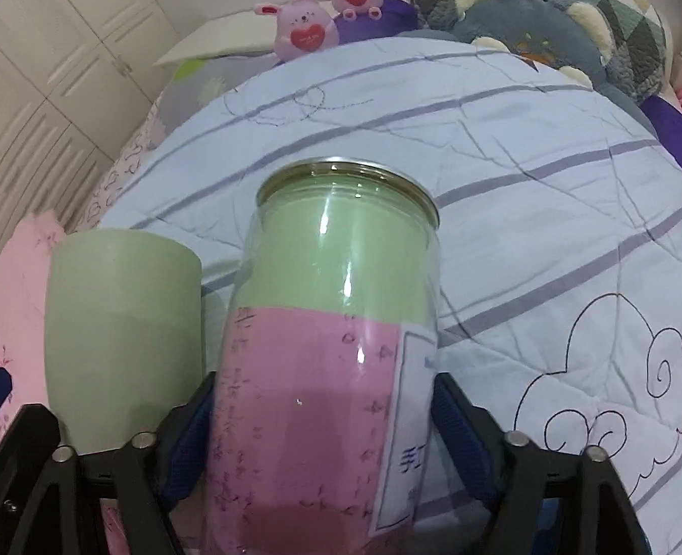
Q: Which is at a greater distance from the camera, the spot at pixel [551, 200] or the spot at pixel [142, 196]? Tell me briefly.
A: The spot at pixel [142, 196], I'd say.
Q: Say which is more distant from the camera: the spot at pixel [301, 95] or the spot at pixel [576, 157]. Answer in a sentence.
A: The spot at pixel [301, 95] is deeper.
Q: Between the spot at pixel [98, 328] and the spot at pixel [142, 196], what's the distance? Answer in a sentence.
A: It comes to 6.0 inches.
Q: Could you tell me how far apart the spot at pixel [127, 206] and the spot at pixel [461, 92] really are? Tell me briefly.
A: 10.0 inches
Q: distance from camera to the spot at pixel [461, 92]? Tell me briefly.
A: Around 6.7 inches.
